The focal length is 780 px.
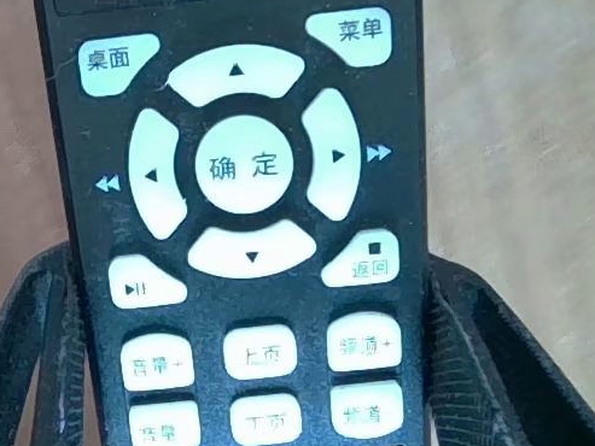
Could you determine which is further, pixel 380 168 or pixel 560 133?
pixel 560 133

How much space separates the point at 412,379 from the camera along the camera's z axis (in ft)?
0.386

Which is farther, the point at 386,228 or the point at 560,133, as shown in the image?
the point at 560,133

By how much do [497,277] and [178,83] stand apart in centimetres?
11.8

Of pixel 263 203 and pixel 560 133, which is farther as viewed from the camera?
pixel 560 133

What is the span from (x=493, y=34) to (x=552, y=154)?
33 millimetres

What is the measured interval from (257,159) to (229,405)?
0.036 metres

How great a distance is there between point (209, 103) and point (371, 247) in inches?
1.20

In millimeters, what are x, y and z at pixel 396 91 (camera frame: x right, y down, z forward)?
(13, -18, 111)

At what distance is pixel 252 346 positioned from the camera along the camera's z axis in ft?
0.371

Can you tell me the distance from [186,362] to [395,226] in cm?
3.6

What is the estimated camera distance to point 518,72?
195mm

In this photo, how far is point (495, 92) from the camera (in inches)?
7.64

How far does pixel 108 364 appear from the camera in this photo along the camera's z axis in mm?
111

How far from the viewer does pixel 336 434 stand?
0.384 feet

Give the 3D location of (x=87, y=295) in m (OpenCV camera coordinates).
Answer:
(-0.031, 0.010, 0.110)

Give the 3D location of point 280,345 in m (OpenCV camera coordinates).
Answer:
(-0.003, 0.018, 0.114)

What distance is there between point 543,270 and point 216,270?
117mm

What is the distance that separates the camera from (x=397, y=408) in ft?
0.387

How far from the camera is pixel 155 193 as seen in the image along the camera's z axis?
4.27 inches

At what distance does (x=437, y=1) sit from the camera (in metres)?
0.187
